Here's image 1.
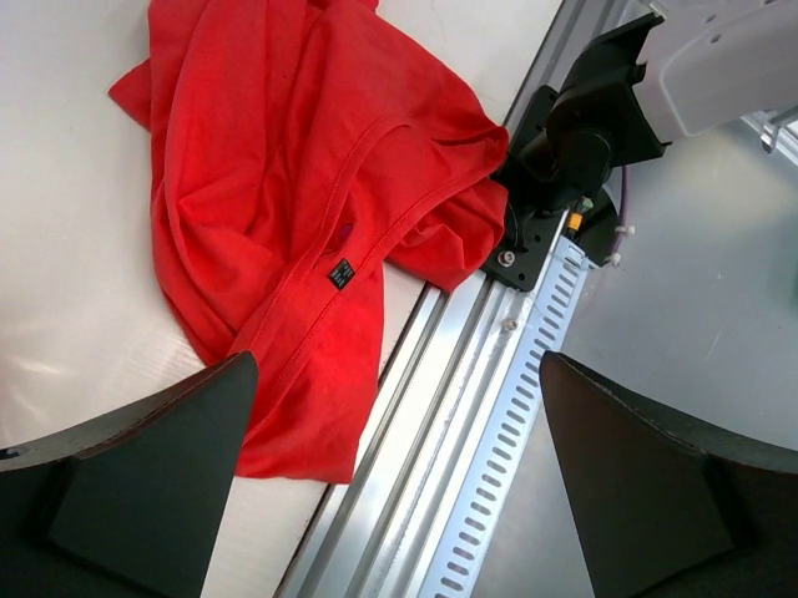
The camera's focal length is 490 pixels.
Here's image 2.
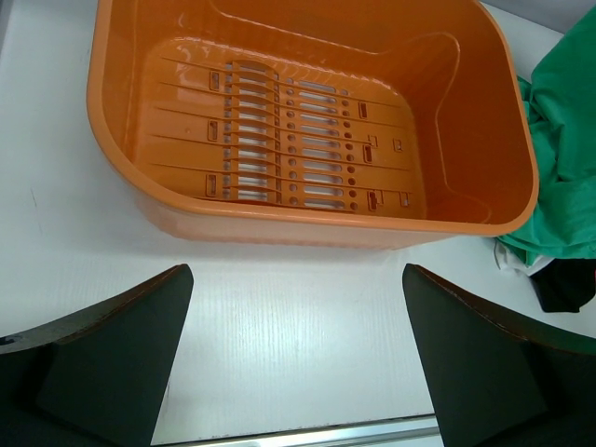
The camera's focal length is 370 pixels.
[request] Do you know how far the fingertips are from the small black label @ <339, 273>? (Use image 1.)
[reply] approx. 165 mm
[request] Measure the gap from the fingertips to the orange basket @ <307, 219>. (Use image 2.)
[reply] approx. 104 mm
